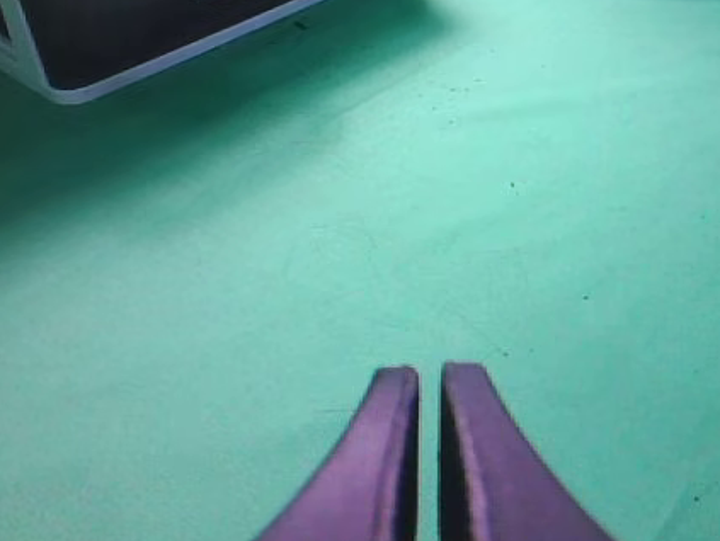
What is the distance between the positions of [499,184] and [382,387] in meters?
0.413

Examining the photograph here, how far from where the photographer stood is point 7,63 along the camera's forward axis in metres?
0.636

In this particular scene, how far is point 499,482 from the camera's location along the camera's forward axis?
0.086 meters

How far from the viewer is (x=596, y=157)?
520 mm

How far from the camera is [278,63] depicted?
63.7cm

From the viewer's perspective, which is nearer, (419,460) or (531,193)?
(419,460)

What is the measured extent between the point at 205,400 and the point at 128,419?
0.112 feet

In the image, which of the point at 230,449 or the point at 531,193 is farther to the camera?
the point at 531,193

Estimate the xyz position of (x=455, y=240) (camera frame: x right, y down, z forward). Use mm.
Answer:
(54, -17, 469)

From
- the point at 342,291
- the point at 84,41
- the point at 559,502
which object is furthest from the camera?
the point at 84,41

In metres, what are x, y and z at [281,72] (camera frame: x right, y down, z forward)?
(-0.059, -0.149, 0.627)

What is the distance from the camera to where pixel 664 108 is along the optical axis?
1.840 ft

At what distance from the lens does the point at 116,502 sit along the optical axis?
365 mm

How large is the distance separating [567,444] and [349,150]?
25.5cm

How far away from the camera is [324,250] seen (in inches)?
18.53

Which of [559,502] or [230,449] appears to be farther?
[230,449]

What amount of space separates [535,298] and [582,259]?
0.136 feet

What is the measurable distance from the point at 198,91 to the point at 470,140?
0.682 feet

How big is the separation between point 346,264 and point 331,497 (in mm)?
377

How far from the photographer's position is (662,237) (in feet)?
1.508

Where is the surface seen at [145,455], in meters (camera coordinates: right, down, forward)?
(-0.092, 0.079, 0.380)

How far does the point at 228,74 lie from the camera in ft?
2.066

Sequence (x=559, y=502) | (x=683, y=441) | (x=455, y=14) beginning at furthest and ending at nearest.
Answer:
(x=455, y=14)
(x=683, y=441)
(x=559, y=502)
